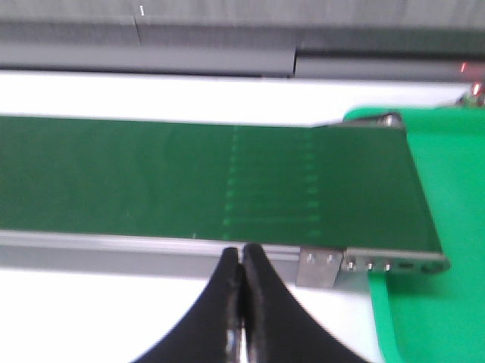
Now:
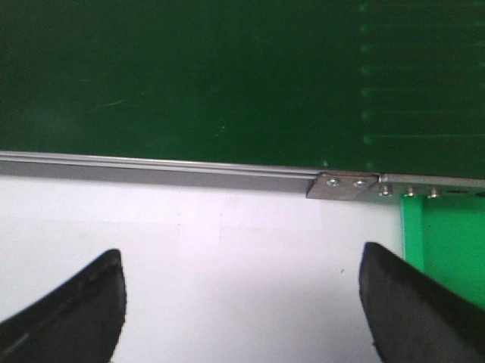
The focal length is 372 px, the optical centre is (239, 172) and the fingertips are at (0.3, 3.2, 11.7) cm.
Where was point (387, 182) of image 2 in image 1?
[351, 257]
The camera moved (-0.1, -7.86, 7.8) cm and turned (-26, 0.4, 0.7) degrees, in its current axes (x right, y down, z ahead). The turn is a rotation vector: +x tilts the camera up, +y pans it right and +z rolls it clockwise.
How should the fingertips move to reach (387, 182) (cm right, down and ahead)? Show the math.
Match in image 1: (351, 257)
Lens distortion: small
With the camera's turn undone = (351, 257) rotated by (26, -0.4, -0.7) degrees = (348, 84)
Parallax in y = 84 - 182 = -98 px
Pixels from centre = 84 - 172 = -88 px
Depth = (focal length · move down - pixels from centre · move ahead) / parallax = (372 · (-7.86) - (-88) · 7.8) / (-98) = (-2923.92 - (-686.4)) / (-98) = -2237.52 / (-98) = 22.8 cm
Right of the camera = (x - centre x) · depth / focal length = (387 - 239) · 22.8 / 372 = 9.1 cm
Down from the camera = (y - centre y) · depth / focal length = (182 - 172) · 22.8 / 372 = 0.6 cm
Offset = (right, down, depth) - fingertips = (9.1, 0.6, 22.8) - (0.3, 3.2, 11.7) = (8.8, -2.6, 11.1) cm
If I closed now, would that point be between the fingertips? no
